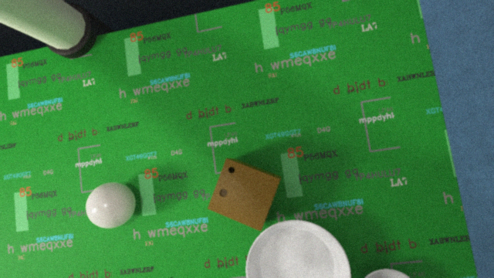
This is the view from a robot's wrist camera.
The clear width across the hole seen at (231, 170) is 1 cm.
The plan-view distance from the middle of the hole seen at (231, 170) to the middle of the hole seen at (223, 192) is 3 cm.
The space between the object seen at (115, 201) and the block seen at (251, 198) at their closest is 12 cm.
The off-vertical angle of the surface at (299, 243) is 90°.
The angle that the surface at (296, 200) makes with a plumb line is 90°.
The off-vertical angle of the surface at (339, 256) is 33°.
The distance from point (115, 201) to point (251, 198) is 19 cm.
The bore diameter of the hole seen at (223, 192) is 1 cm.
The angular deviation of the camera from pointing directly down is 10°.
